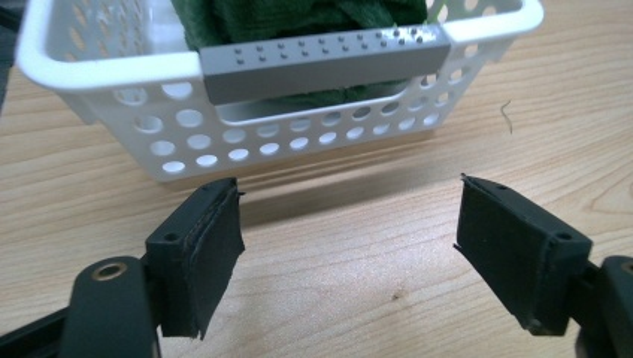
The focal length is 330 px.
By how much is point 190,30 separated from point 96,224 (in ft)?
0.31

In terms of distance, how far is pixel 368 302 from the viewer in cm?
13.3

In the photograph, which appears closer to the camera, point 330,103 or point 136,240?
point 136,240

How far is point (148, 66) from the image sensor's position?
89mm

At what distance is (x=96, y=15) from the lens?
132mm

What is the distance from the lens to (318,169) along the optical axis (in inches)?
6.51

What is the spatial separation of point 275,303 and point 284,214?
0.04 meters

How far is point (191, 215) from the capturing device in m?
0.07

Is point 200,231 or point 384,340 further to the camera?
point 384,340

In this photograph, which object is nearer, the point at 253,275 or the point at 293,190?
the point at 253,275

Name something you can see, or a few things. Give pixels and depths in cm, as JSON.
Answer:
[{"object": "green cloth", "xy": [299, 17], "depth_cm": 12.6}]

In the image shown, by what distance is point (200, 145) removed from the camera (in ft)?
0.44

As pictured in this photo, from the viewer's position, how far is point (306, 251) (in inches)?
5.62

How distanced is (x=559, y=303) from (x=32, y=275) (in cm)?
17.8

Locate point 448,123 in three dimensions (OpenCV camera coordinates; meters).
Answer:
(0.077, -0.033, 0.188)

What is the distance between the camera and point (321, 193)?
158mm

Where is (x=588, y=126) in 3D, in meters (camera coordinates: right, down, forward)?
(0.166, -0.032, 0.196)

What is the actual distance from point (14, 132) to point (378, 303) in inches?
7.79
